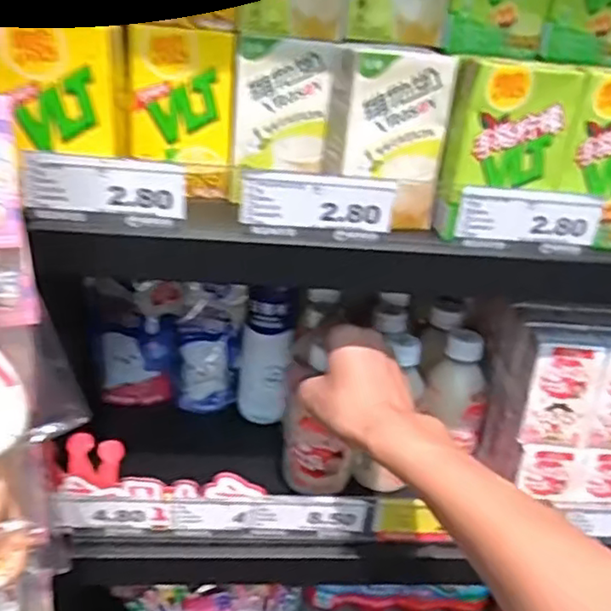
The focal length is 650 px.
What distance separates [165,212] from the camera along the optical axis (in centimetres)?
38.5

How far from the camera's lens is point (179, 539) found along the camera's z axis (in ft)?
1.63

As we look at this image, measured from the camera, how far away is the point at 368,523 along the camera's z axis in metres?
0.50

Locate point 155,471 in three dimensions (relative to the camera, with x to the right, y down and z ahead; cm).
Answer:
(-15.8, 17.4, 68.4)

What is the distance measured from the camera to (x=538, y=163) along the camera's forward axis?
0.39 m

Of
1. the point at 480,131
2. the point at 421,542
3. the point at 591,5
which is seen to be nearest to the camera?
the point at 480,131

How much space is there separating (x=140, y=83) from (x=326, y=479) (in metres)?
0.35

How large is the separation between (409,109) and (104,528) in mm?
365

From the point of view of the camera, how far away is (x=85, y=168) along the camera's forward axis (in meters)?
0.37

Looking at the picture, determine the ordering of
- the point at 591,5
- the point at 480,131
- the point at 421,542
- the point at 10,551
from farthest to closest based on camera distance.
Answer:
the point at 421,542
the point at 591,5
the point at 480,131
the point at 10,551

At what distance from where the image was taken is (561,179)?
15.85 inches

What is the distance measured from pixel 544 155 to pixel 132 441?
49.5 centimetres

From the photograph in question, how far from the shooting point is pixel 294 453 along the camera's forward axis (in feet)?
1.76

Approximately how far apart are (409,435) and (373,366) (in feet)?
0.23

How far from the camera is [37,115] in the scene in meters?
0.37

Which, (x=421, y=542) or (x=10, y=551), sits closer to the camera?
(x=10, y=551)

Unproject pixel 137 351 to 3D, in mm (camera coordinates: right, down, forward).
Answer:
(-160, 43, 619)

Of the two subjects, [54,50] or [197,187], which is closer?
[54,50]

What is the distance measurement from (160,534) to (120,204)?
257 millimetres

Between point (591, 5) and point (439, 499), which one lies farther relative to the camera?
point (591, 5)

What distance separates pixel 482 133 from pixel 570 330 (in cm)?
18.0

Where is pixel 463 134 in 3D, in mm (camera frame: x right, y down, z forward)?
(93, -101, 384)

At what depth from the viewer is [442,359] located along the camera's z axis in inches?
22.23
